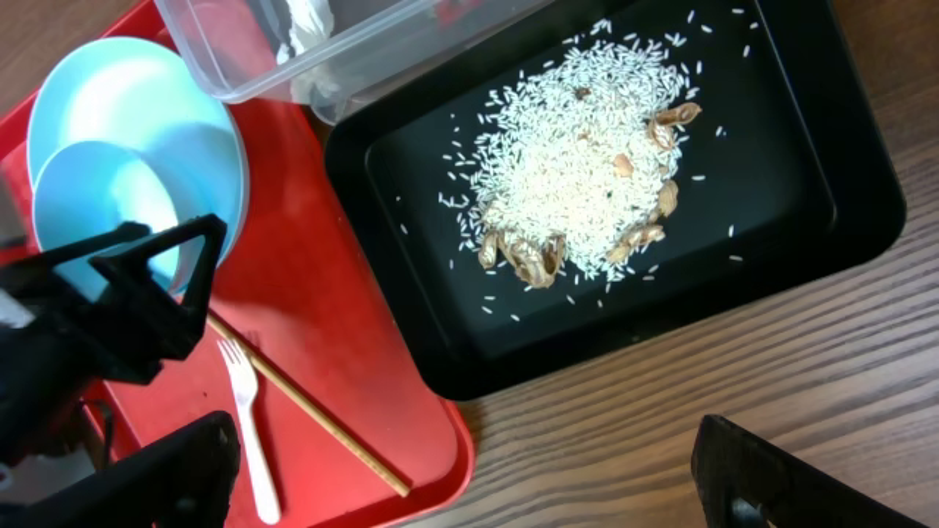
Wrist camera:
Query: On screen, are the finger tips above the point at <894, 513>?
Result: Yes.
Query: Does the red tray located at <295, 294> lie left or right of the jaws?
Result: Going by the photo, left.
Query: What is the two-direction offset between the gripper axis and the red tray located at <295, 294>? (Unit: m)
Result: You'd move 0.126 metres left and 0.095 metres down.
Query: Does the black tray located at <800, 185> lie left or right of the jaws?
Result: Going by the photo, right.
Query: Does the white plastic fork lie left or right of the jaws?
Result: Going by the photo, left.
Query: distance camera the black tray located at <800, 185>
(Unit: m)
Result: 0.269 metres.
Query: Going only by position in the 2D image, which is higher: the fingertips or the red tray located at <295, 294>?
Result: In the 2D image, the red tray located at <295, 294> appears higher than the fingertips.
